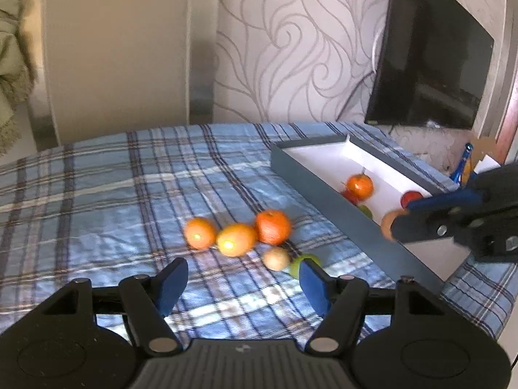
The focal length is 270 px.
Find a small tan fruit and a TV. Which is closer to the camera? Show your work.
Small tan fruit: at (276, 258), depth ≈ 24.6 cm
TV: at (436, 52), depth ≈ 64.8 cm
Compare the depths: 24.6 < 64.8
Answer: small tan fruit
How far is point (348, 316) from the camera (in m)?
0.074
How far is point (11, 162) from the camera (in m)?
0.316
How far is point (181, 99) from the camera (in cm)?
52.1
